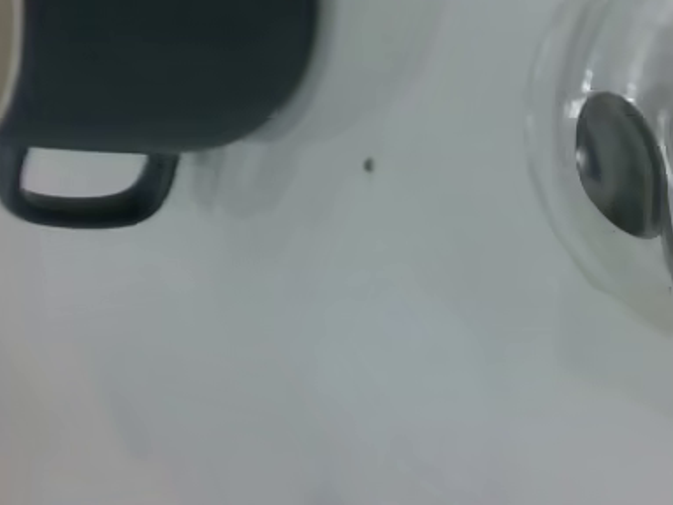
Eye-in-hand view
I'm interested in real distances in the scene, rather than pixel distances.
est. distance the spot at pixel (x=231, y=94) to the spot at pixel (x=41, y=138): 0.052 metres
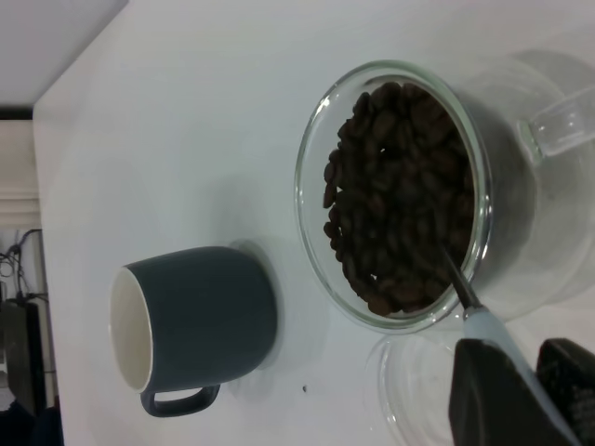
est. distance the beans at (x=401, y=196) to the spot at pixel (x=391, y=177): 0.007 metres
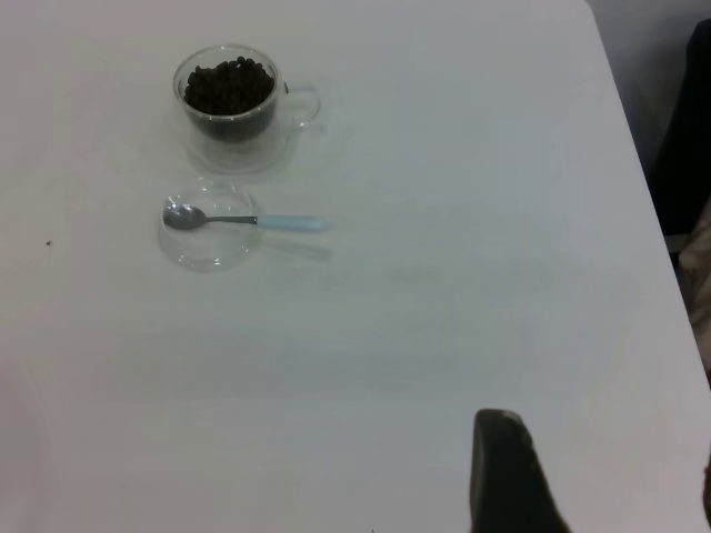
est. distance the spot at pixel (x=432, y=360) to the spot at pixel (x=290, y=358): 0.106 metres
